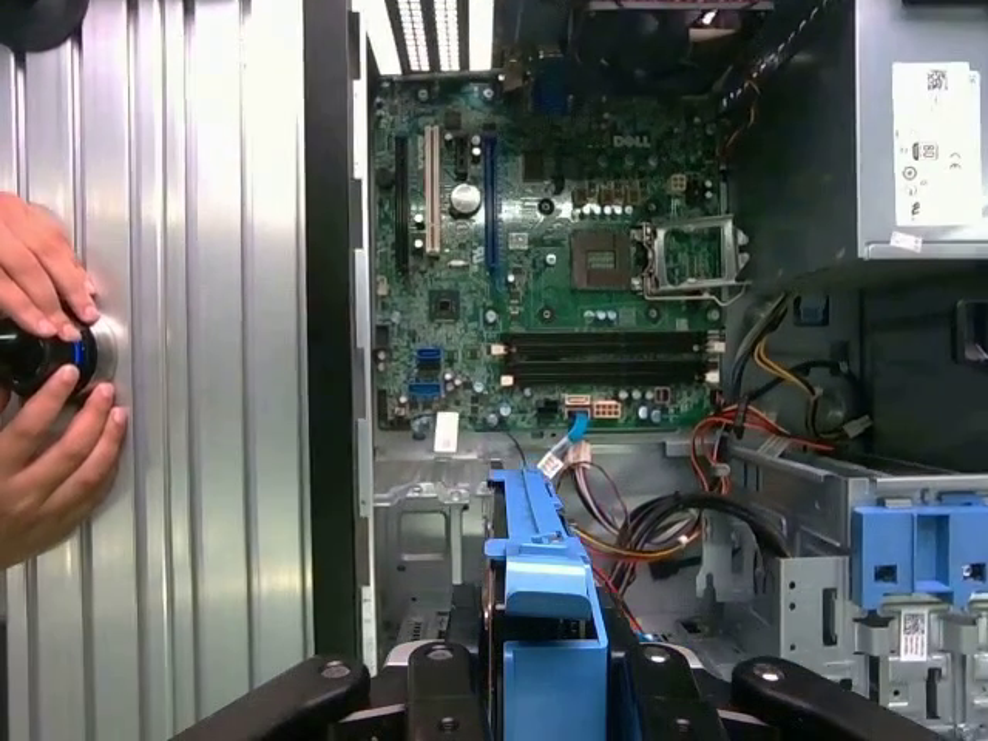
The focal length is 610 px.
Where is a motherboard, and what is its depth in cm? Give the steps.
Pixel: (558, 250)
Endpoints: (554, 116), (554, 428)
Size in pixels = 428 − 116 = 312 px
Actual size ≈ 21.9 cm
Distance = focal length × actual size / size in pixels = 610 × 21.9 / 312 = 42.8 cm
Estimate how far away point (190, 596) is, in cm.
43.7
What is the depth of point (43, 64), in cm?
42.7
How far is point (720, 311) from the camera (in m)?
0.433
